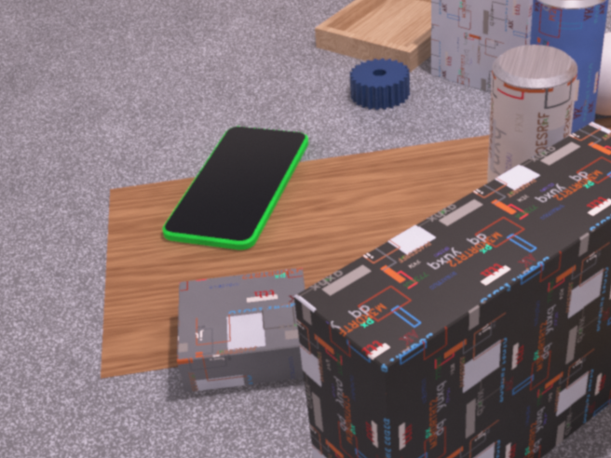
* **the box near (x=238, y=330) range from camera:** 0.591 m
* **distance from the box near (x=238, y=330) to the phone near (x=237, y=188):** 0.182 m
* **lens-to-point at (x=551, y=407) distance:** 0.510 m
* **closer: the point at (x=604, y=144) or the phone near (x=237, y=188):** the point at (x=604, y=144)
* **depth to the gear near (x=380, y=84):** 0.829 m
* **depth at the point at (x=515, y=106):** 0.607 m
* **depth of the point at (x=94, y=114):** 0.874 m
